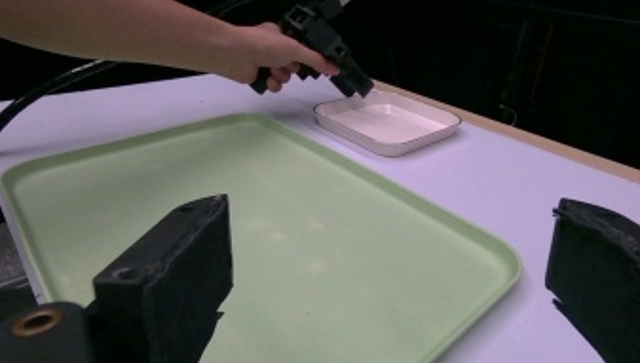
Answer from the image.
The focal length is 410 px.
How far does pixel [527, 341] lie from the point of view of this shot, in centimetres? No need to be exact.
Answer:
Roughly 24 centimetres from the viewpoint.
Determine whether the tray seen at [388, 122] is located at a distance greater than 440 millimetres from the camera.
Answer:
yep
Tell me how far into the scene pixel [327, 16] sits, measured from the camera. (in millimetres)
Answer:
The camera is 503 millimetres from pixel [327, 16].
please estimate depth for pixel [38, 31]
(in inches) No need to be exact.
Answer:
Roughly 14 inches.
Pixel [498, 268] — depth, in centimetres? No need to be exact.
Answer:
Close to 30 centimetres.
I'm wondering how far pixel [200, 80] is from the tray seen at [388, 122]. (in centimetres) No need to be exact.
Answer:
Close to 32 centimetres.
